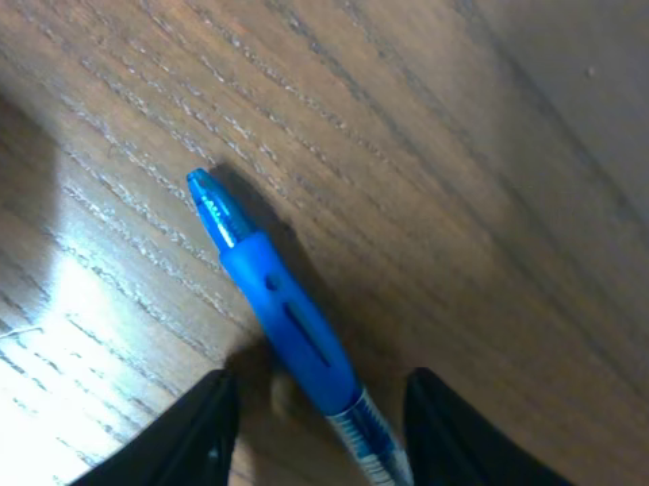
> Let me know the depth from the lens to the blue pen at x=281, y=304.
around 8.8 centimetres
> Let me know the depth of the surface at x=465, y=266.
around 10.2 centimetres
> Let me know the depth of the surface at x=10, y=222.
around 8.9 centimetres
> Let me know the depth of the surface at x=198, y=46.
around 9.0 centimetres
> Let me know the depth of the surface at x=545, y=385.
around 10.8 centimetres
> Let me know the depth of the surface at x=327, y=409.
around 9.1 centimetres
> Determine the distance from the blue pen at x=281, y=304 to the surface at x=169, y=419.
around 2.9 centimetres
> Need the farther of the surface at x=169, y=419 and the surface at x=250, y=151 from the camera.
the surface at x=250, y=151
